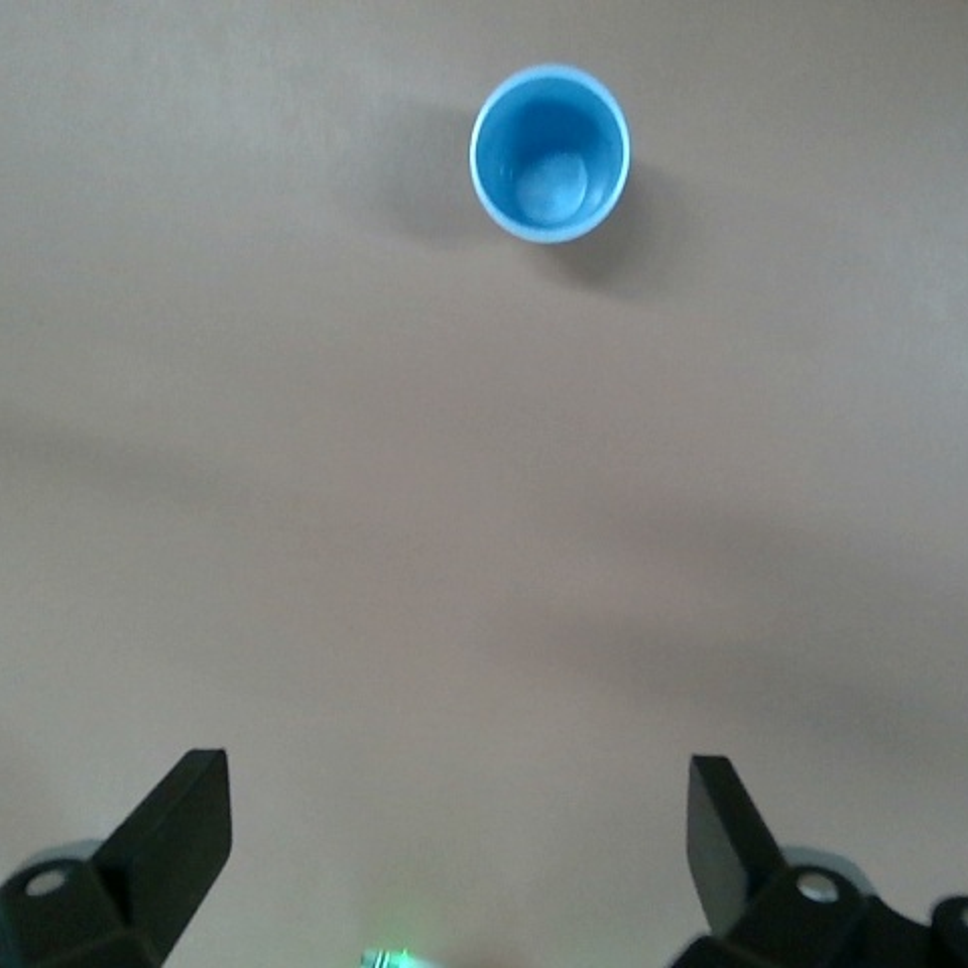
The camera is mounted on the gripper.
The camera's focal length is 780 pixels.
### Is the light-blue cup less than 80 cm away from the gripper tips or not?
Yes.

